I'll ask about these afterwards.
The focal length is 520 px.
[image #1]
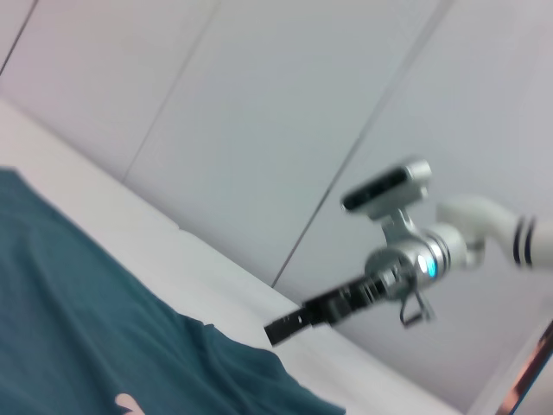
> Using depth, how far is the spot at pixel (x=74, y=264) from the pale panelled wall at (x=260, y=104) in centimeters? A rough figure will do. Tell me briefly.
The distance is about 52 centimeters.
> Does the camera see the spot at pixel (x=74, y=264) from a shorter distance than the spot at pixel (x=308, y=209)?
yep
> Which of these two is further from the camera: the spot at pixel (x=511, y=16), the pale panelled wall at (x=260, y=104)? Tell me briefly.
The pale panelled wall at (x=260, y=104) sits farther back.
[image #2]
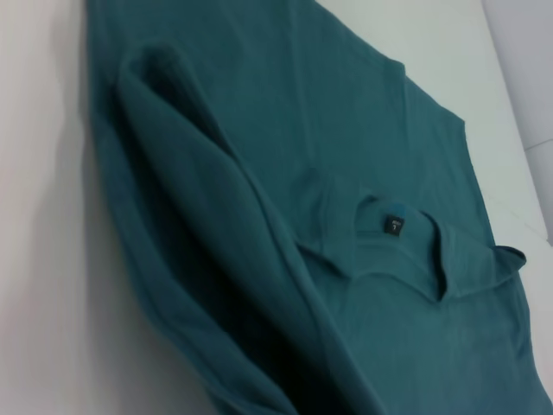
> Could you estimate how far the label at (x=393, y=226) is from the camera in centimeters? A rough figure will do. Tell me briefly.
Roughly 44 centimeters.
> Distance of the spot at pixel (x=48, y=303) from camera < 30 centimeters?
yep
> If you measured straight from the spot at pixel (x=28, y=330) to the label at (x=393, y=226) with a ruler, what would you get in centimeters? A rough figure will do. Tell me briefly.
Looks like 31 centimeters.
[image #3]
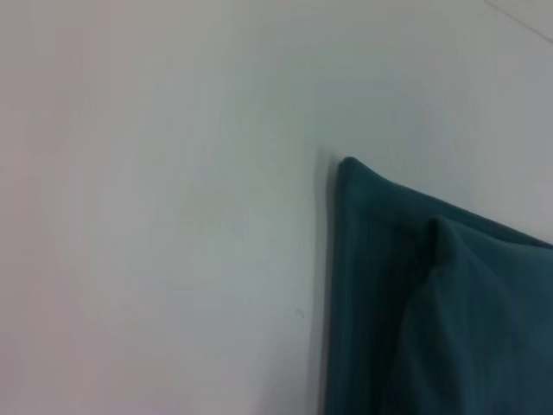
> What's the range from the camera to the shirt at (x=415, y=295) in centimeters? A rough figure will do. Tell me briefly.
It's about 21 centimeters away.
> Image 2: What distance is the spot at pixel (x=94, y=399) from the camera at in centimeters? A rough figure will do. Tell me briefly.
I'd say 20 centimeters.
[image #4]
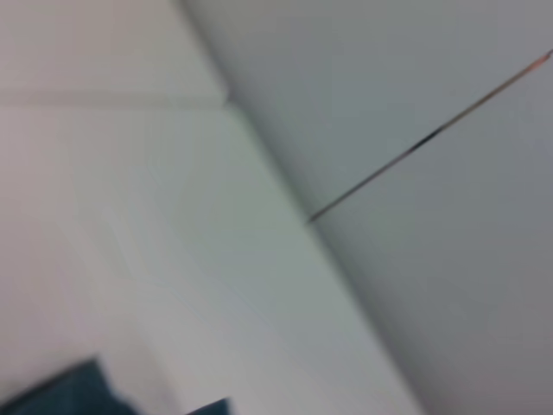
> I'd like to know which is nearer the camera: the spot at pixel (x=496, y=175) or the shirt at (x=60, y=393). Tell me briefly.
Pretty sure it's the shirt at (x=60, y=393).
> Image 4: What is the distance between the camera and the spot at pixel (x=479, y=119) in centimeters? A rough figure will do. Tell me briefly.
65 centimeters from the camera.
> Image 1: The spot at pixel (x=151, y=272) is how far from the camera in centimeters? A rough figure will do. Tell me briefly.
I'd say 71 centimeters.
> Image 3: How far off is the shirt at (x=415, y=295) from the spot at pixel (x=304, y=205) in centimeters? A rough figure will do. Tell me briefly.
It comes to 6 centimeters.
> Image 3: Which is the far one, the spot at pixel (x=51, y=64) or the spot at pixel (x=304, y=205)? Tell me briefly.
That would be the spot at pixel (x=304, y=205).
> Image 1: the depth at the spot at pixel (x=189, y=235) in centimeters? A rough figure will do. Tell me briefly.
I'd estimate 99 centimeters.
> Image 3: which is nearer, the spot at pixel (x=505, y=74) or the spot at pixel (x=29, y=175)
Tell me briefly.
It looks like the spot at pixel (x=29, y=175) is nearer.
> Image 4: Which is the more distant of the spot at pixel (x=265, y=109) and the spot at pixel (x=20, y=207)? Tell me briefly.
That would be the spot at pixel (x=265, y=109).
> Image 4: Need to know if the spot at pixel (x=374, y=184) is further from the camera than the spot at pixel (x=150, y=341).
yep
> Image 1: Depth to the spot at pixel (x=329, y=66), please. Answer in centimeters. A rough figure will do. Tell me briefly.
About 96 centimeters from the camera.
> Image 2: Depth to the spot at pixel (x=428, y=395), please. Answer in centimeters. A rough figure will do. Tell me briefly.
39 centimeters.
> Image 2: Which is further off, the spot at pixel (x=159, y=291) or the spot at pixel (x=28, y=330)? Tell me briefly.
That's the spot at pixel (x=159, y=291).
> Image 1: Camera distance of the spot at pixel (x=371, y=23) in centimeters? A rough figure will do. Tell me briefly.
93 centimeters or so.
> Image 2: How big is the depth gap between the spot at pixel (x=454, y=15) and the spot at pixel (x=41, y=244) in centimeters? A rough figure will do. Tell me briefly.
Just about 68 centimeters.
